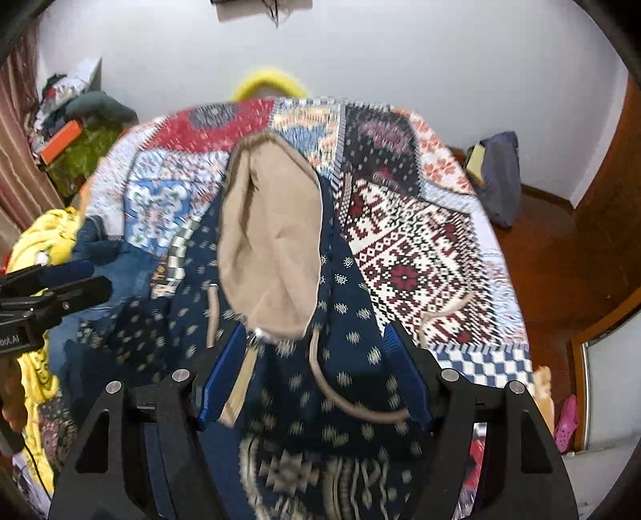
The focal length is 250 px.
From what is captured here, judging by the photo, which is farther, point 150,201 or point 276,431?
point 150,201

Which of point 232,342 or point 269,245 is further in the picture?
point 269,245

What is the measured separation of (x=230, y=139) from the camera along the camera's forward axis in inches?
15.35

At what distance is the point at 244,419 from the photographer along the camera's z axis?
6.03 inches

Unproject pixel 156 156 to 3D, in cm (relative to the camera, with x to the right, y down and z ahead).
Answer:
(-28.3, -19.4, 34.5)

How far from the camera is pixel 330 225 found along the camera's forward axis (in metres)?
0.237

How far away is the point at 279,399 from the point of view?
15.4 centimetres

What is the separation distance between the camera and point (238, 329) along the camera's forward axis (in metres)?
0.100

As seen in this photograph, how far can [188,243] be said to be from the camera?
26.4 cm

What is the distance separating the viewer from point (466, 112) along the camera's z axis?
85.4cm

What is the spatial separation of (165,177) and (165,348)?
0.292m

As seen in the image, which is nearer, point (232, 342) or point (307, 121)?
point (232, 342)

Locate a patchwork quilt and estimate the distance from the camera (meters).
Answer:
(421, 239), 0.304 meters

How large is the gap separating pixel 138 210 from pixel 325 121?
13.99 inches

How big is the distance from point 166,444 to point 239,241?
0.216 metres

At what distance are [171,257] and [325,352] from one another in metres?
0.248

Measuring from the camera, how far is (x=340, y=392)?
155mm

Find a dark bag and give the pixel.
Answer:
(500, 176)

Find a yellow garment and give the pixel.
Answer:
(43, 239)

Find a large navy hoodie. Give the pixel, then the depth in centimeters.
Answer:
(353, 320), 19.3 centimeters

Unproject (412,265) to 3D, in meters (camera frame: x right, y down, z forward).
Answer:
(0.122, 0.001, 0.290)
